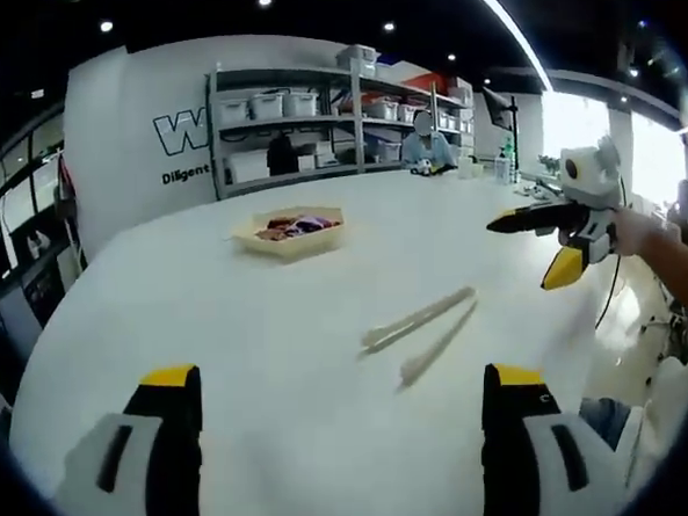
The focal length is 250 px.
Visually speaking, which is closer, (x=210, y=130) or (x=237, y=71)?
(x=237, y=71)

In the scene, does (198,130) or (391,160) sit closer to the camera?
(198,130)

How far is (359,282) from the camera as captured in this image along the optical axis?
0.30 metres

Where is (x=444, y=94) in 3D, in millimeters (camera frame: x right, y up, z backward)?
(1988, 3209, -3717)

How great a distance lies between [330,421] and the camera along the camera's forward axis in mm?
137

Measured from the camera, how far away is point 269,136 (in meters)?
2.45

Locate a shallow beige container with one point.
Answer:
[291,232]

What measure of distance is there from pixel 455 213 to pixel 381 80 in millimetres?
2717

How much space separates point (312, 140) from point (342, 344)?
2898 mm

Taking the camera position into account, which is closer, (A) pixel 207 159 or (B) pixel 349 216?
(B) pixel 349 216

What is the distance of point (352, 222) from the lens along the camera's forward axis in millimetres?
527

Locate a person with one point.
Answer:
[425, 140]

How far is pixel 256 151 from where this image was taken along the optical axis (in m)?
2.10

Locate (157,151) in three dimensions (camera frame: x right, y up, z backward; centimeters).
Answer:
(-187.6, 108.8, -175.7)

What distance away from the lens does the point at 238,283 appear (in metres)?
0.31

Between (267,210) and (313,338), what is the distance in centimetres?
55.7

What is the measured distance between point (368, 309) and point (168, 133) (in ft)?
8.88

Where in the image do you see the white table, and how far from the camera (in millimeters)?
[254,366], 182 millimeters

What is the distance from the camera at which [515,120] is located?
1.49 m

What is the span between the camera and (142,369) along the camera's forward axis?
0.16 metres
